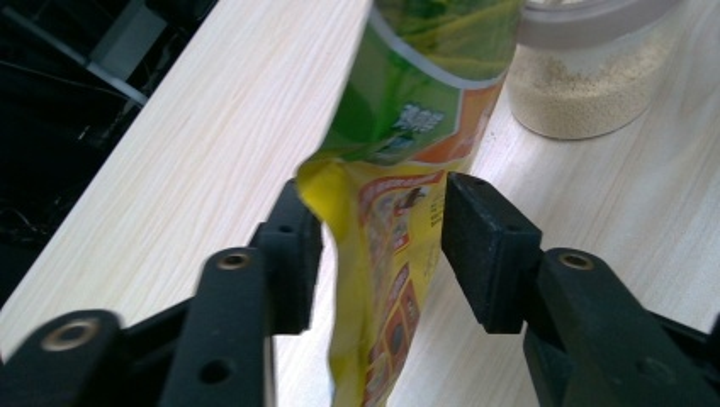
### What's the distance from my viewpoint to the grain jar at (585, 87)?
Maybe 17.9 centimetres.

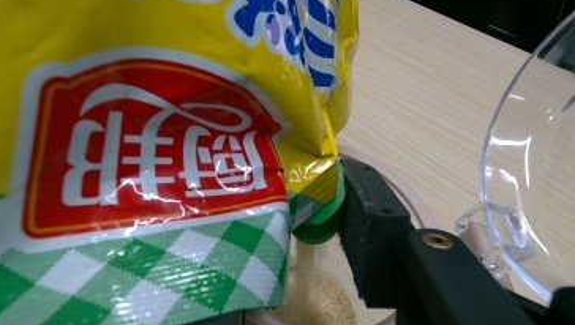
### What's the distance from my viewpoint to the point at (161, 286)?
Maybe 5.4 centimetres.

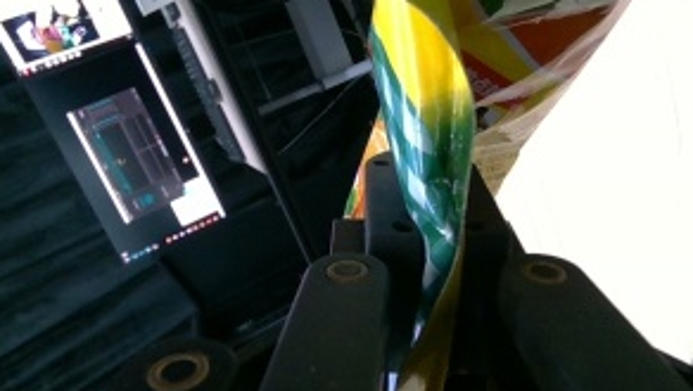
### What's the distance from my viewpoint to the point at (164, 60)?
Maybe 178.1 centimetres.

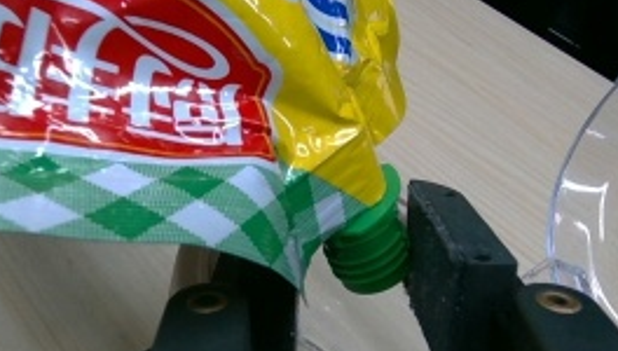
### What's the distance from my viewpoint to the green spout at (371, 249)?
Maybe 9.0 centimetres.

